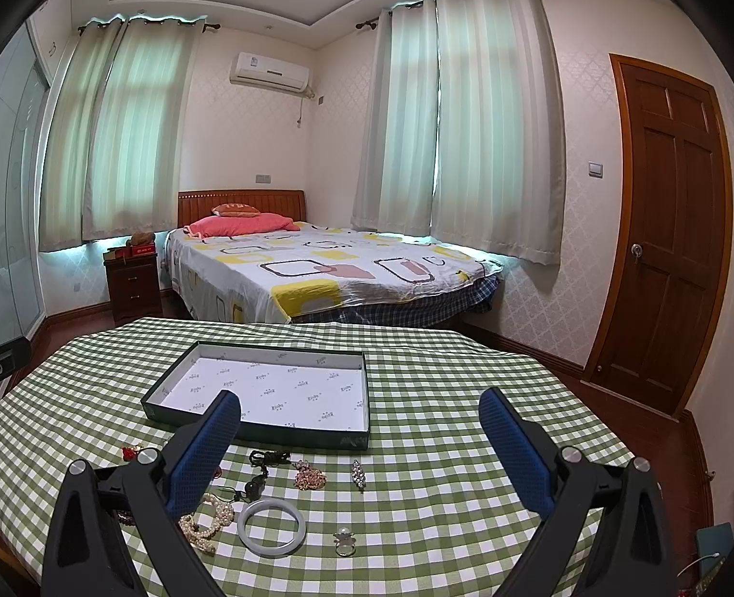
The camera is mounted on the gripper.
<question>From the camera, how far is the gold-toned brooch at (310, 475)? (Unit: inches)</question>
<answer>11.3 inches.</answer>
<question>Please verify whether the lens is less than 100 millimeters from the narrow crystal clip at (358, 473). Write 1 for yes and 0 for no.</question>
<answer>0</answer>
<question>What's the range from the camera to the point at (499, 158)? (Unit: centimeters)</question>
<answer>150.1 centimeters.</answer>
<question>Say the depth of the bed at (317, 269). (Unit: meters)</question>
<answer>1.003 meters.</answer>
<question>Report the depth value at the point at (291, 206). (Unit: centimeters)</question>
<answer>299.7 centimeters.</answer>
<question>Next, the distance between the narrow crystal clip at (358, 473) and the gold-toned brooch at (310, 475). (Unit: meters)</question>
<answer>0.056 meters.</answer>
